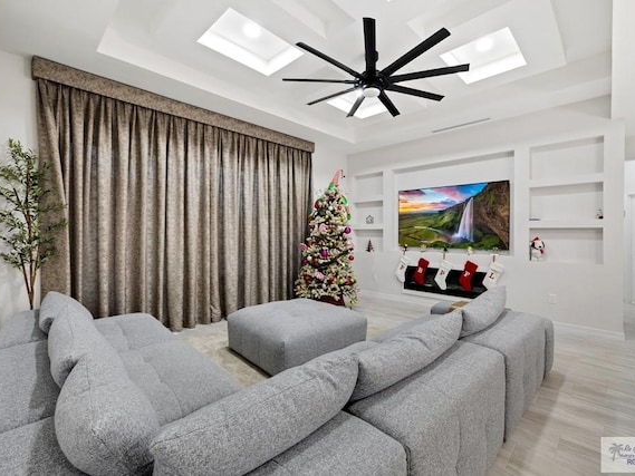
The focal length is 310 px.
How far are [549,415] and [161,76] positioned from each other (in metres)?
4.28

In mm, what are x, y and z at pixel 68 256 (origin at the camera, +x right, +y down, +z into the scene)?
(-2315, 178, 2930)

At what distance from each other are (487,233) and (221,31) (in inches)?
159

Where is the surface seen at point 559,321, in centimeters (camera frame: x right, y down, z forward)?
(298, 103, 366)

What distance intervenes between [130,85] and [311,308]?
3000 millimetres

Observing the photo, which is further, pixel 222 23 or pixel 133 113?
pixel 133 113

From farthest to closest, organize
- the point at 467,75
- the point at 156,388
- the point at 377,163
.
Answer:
the point at 377,163, the point at 467,75, the point at 156,388

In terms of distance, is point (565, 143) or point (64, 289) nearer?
point (64, 289)

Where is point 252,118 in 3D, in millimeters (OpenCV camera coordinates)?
(-859, -1602, 4133)

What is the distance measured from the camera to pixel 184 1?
2.37 metres

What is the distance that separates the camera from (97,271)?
3157 mm

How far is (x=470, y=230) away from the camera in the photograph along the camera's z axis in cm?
443

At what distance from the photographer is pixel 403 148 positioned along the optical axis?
514cm

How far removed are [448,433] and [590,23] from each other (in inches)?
133

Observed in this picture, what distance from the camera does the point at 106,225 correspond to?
3162mm

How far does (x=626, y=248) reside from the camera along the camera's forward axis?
5.20 metres

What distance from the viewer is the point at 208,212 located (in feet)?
12.8

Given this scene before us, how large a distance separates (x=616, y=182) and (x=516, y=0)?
242 centimetres

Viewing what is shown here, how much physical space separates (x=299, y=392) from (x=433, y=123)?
4197mm

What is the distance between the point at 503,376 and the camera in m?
1.56

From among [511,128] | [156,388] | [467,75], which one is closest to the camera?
[156,388]

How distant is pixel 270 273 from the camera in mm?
4670
